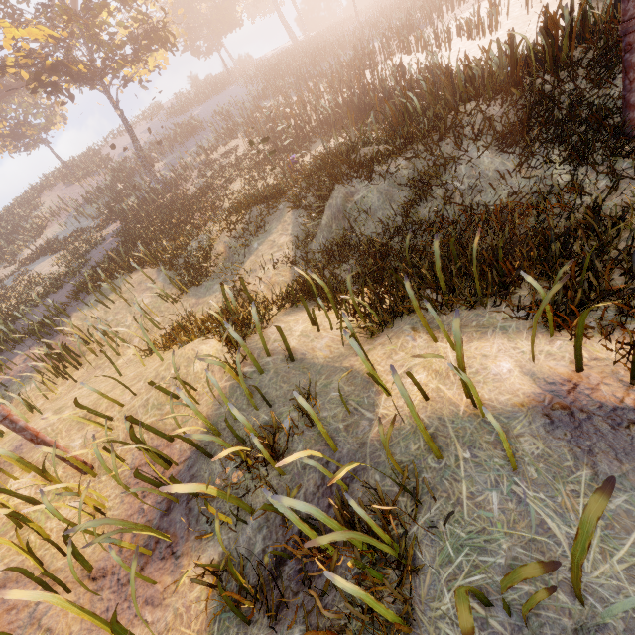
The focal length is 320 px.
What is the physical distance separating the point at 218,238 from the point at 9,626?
9019mm

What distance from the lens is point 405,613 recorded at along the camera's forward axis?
213 centimetres

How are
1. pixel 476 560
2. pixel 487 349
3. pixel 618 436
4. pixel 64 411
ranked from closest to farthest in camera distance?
pixel 476 560 < pixel 618 436 < pixel 487 349 < pixel 64 411

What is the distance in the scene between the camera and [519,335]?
3365 millimetres

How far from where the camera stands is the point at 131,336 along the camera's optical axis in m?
10.1

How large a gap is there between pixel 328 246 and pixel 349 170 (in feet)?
6.99

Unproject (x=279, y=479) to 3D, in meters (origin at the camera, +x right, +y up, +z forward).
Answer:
(-0.42, -1.77, 3.46)

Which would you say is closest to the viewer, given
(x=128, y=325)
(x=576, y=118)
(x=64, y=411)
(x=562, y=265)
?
(x=562, y=265)

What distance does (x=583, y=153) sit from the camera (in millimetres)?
5035

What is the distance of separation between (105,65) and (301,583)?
22539 millimetres

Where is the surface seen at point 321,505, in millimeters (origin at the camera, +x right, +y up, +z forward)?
(44, -1859, 3139)

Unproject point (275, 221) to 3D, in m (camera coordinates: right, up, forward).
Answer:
(-1.37, 3.10, 10.28)

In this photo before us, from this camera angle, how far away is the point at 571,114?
5.57m

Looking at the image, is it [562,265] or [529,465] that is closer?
[529,465]

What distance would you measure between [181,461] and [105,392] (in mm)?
3270

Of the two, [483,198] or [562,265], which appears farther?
[483,198]

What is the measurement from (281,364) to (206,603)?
2.96 meters

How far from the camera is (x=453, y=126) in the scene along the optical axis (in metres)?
6.86

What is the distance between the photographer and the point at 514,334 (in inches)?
134

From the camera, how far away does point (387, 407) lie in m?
3.62

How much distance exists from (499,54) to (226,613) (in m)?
10.5

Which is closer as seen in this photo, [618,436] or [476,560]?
[476,560]

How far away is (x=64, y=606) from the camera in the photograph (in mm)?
2793
